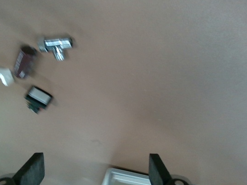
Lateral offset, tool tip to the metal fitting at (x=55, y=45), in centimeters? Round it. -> 8 cm to the left
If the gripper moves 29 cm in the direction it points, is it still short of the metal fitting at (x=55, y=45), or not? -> Nope
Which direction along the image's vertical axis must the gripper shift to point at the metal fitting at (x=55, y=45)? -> Up
